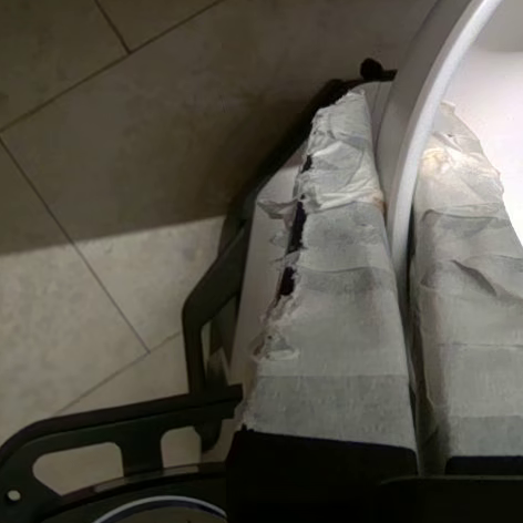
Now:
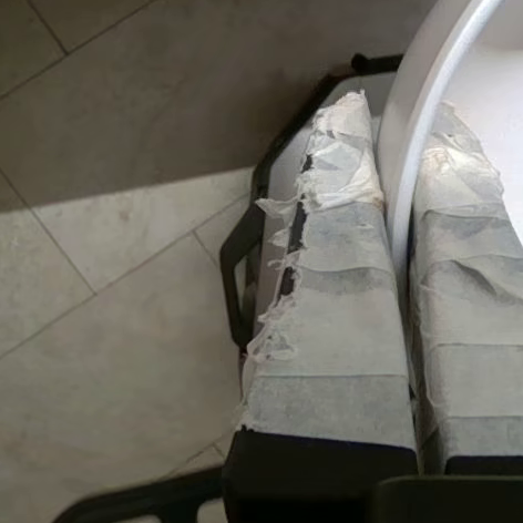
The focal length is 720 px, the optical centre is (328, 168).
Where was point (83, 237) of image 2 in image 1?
[137, 280]
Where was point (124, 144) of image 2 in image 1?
[193, 165]
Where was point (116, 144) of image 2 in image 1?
[183, 165]
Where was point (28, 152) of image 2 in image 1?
[75, 172]
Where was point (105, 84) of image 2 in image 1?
[174, 91]
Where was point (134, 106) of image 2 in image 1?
[207, 119]
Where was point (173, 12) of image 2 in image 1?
[258, 7]
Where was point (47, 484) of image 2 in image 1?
out of view
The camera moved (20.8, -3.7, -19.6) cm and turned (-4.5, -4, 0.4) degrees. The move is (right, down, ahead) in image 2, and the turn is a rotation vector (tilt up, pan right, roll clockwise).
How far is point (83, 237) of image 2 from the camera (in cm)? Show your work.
Match in image 1: (137, 280)
Lens distortion: small
Corrected for the turn = (137, 280) rotated by (4.5, 4, -0.4) degrees = (192, 222)
Parallax in x = 192 - 83 = 109 px
Pixels from centre = 192 - 328 = -136 px
Depth = (focal length * move right - pixels from centre * move ahead) / parallax = (720 * 20.8 - (-136) * (-19.6)) / 109 = (14976 - 2665.6) / 109 = 12310.4 / 109 = 112.9 cm
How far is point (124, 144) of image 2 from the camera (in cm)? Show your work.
Match in image 1: (193, 165)
Lens distortion: small
Corrected for the turn = (193, 165) rotated by (4.5, 4, -0.4) degrees = (244, 109)
Parallax in x = 244 - 124 = 120 px
Pixels from centre = 244 - 328 = -84 px
Depth = (focal length * move right - pixels from centre * move ahead) / parallax = (720 * 20.8 - (-84) * (-19.6)) / 120 = (14976 - 1646.4) / 120 = 13329.6 / 120 = 111.1 cm
